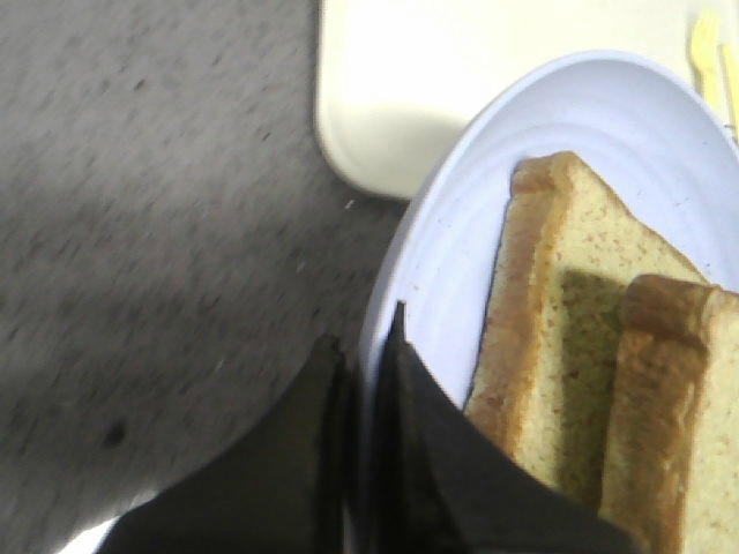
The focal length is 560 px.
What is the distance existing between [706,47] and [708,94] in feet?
0.14

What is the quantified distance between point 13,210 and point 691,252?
254 mm

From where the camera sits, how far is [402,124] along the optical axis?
275 mm

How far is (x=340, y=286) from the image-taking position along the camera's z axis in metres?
0.24

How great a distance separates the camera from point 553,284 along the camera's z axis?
0.17 m

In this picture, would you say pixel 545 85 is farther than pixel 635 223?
No

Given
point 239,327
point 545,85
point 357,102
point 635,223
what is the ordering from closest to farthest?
point 545,85 < point 635,223 < point 239,327 < point 357,102

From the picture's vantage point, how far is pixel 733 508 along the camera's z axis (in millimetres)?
159

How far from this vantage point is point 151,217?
0.21 metres

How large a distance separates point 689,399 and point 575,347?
34 mm

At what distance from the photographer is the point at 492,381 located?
0.17 meters

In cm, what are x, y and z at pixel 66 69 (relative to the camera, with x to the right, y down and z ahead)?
(-11.1, -6.6, 20.8)

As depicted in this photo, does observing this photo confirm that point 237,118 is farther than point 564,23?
No

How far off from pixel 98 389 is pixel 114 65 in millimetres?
120

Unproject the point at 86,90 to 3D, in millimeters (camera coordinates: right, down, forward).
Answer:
(-105, -59, 210)

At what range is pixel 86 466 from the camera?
184mm

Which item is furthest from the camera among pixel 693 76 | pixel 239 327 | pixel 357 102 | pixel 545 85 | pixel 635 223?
pixel 693 76

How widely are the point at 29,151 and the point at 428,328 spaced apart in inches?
5.86

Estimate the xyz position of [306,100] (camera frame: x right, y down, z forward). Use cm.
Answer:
(-2.9, -6.7, 25.4)

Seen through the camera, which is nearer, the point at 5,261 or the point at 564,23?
the point at 5,261

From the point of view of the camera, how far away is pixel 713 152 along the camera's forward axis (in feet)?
0.70

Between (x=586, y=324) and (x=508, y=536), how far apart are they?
135 mm

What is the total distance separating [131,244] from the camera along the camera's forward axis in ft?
0.68
